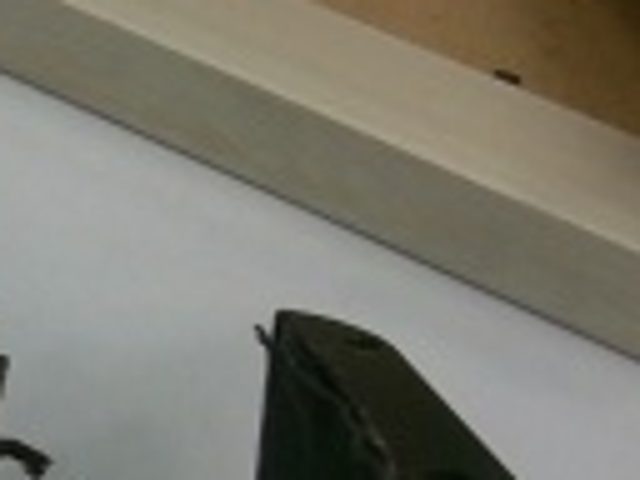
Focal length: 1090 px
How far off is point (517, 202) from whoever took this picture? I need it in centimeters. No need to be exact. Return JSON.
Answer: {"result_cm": 16}
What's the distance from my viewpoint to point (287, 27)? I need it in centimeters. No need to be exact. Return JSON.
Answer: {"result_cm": 17}
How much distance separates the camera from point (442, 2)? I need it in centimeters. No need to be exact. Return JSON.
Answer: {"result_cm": 20}
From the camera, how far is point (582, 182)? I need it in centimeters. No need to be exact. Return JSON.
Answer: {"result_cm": 17}
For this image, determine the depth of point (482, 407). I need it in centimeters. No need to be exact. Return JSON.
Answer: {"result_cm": 16}
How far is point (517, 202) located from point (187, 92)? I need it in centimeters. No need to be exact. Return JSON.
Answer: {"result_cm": 5}
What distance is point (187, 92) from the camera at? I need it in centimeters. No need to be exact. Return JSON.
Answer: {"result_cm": 17}
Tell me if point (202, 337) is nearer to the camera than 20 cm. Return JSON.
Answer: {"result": true}
